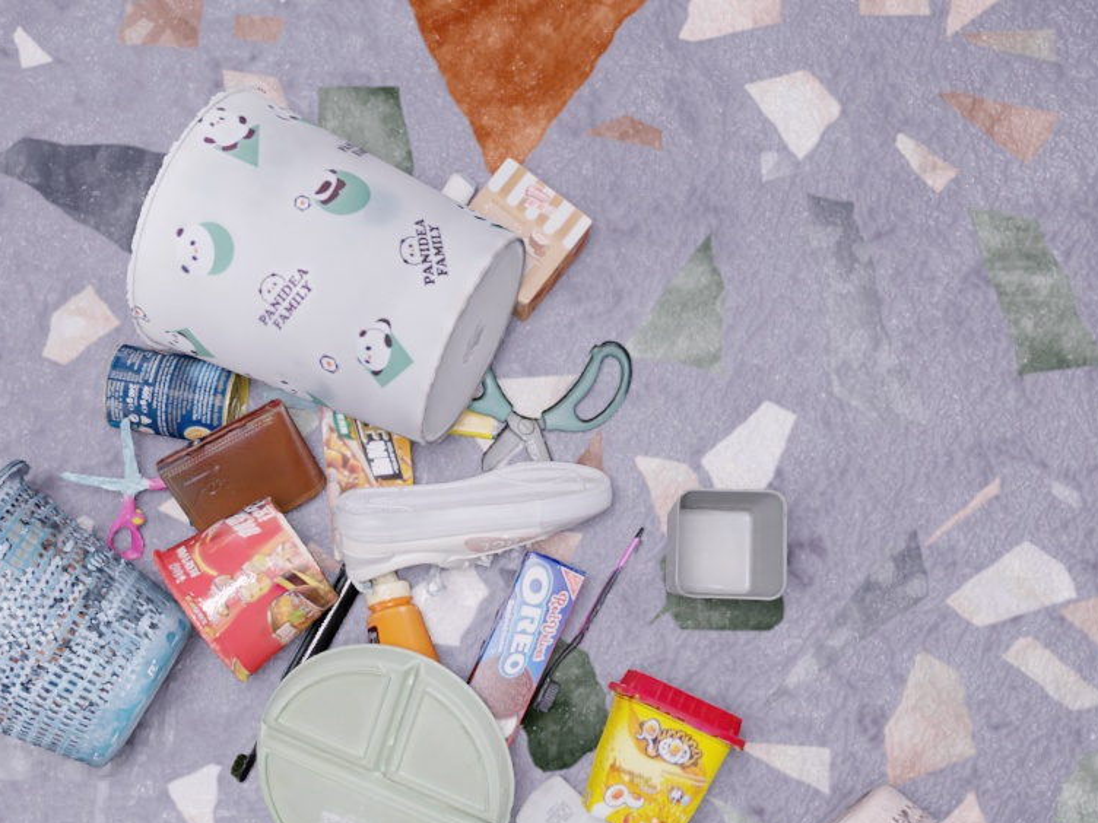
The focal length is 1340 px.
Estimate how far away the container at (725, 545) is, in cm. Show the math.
Edges: (665, 545), (787, 545)
True size ≈ 10.4 cm
Size in the image = 787 − 665 = 122 px
Depth = focal length × true size / size in the image = 1340 × 10.4 / 122 = 114.2 cm
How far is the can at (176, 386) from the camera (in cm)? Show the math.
Edges: (106, 382), (244, 409)
True size ≈ 12.3 cm
Size in the image = √((244 − 106)² + (409 − 382)²) = 141 px
Depth = focal length × true size / size in the image = 1340 × 12.3 / 141 = 116.9 cm
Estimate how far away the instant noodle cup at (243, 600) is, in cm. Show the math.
Edges: (208, 527), (287, 644)
True size ≈ 12.0 cm
Size in the image = √((287 − 208)² + (644 − 527)²) = 141 px
Depth = focal length × true size / size in the image = 1340 × 12.0 / 141 = 114.0 cm
